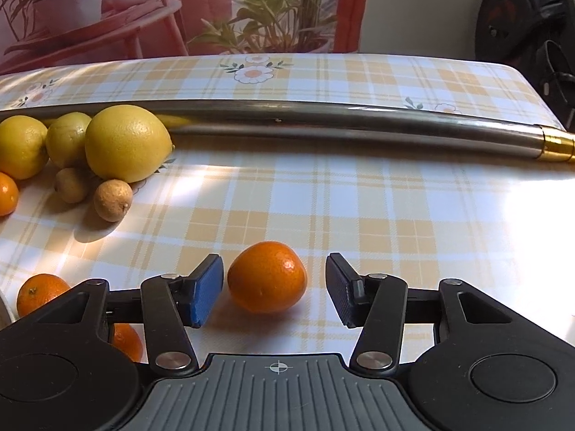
For the orange at x=268, y=278, the width is 0.038 m.
In terms of distance to the camera, between the orange at x=268, y=278 and the yellow-green round fruit at x=19, y=154 the larger belongs to the yellow-green round fruit.
